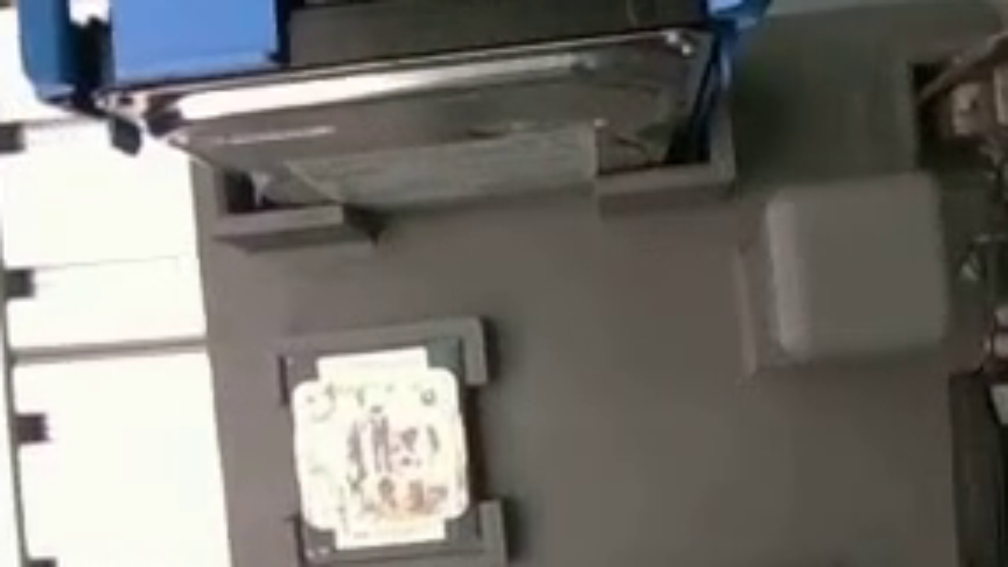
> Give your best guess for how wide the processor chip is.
4.3cm
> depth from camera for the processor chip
34.6cm
